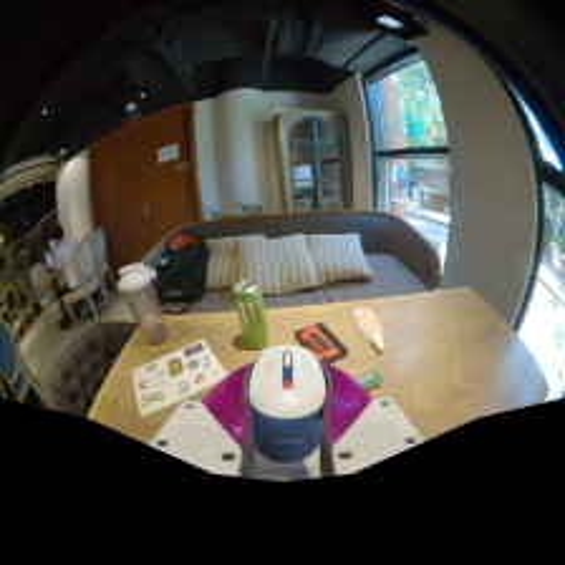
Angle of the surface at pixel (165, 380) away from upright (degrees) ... 89°
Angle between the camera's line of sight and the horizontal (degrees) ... 27°
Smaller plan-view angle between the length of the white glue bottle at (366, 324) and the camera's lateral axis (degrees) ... 83°
